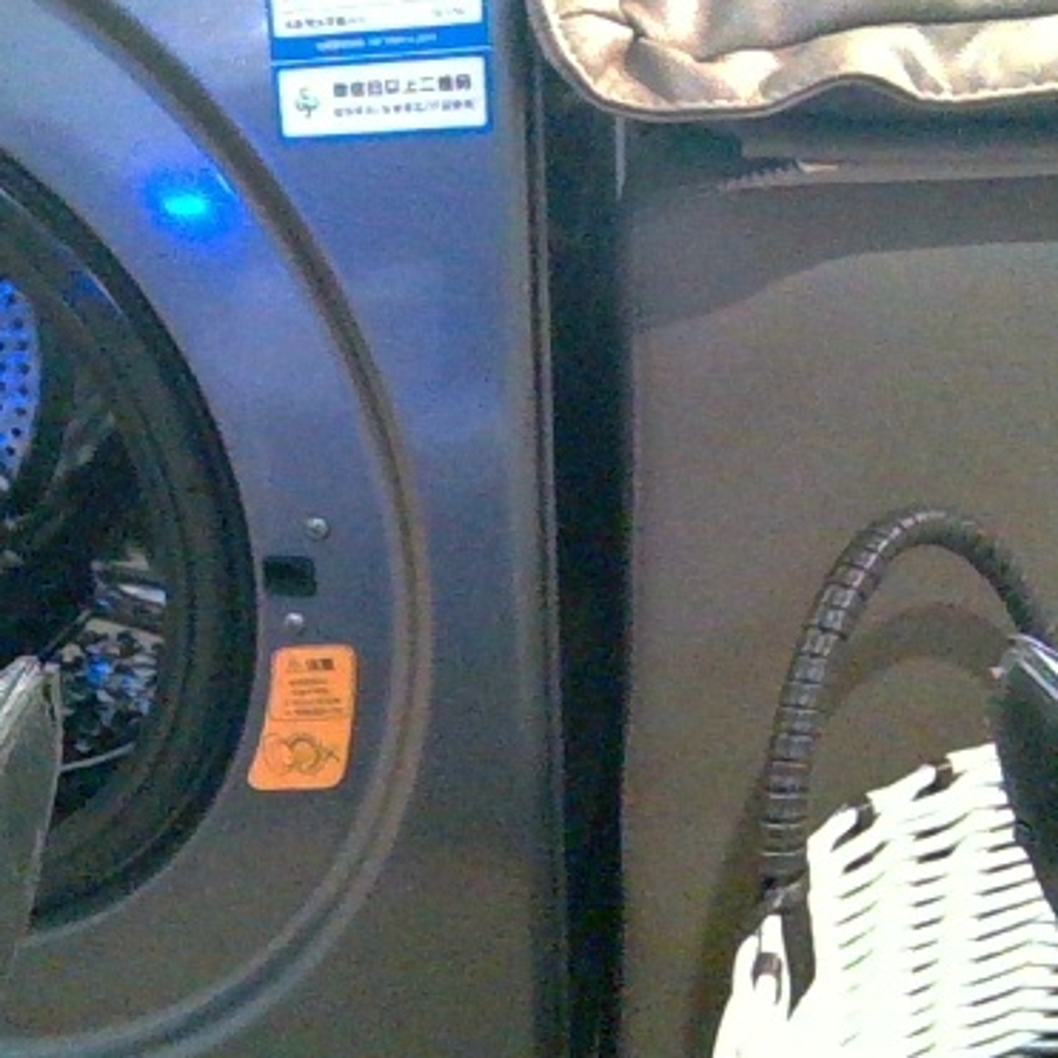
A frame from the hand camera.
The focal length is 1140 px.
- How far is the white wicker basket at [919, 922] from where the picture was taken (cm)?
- It's 32.6 cm away.
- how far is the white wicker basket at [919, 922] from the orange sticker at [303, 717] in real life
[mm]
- 205 mm or so.
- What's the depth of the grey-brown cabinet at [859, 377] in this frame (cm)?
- Around 33.8 cm.
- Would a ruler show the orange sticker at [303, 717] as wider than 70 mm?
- no
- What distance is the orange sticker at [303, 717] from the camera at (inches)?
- About 15.9 in.
